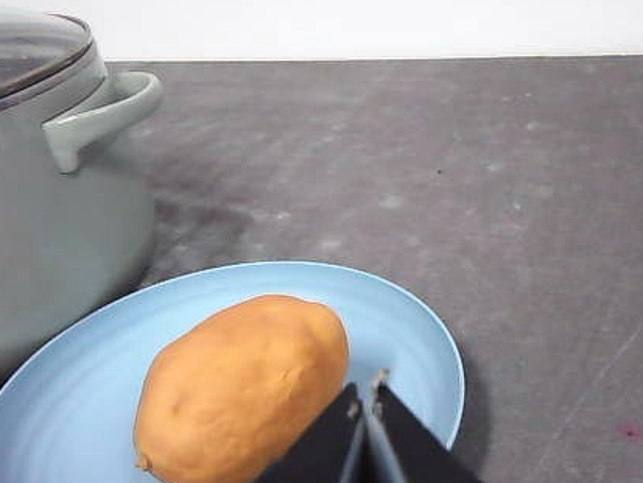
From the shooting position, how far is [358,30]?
78.3 centimetres

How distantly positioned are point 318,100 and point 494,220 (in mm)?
301

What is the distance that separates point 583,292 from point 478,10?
0.454 m

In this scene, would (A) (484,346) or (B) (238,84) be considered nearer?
(A) (484,346)

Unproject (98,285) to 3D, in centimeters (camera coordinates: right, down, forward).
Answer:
(-11.2, 2.3, 36.3)

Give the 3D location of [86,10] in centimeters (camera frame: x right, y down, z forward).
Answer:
(-28.5, -28.1, 89.0)

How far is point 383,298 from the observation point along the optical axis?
34.8 centimetres

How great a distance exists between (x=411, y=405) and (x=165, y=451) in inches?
4.15

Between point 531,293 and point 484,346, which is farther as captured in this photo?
point 531,293

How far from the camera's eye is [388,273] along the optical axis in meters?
0.404

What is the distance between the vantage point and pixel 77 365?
13.38 inches

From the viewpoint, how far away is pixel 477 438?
0.284 metres

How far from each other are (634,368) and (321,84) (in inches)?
19.51

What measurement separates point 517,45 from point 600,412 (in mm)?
531

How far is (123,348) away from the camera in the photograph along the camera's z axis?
1.159ft

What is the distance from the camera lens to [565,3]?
0.695m

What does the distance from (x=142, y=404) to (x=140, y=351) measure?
93 millimetres

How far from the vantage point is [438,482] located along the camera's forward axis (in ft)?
0.295

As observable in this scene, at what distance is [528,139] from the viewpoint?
54.2cm

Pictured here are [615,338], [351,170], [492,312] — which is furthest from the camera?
[351,170]

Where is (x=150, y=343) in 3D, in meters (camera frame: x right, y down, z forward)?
(-0.086, 0.052, 0.358)

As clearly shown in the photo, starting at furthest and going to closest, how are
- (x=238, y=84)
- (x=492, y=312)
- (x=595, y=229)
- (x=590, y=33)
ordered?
(x=238, y=84) → (x=590, y=33) → (x=595, y=229) → (x=492, y=312)

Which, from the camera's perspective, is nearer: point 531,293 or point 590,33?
point 531,293
